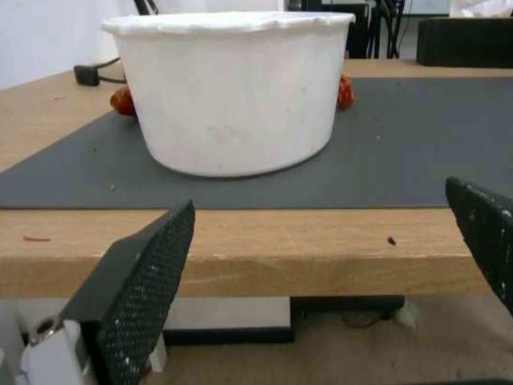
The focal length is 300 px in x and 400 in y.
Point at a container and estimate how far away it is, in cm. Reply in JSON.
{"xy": [234, 89], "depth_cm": 21.1}
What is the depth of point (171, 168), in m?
0.260
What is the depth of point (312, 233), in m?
0.193
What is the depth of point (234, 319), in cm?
105.5
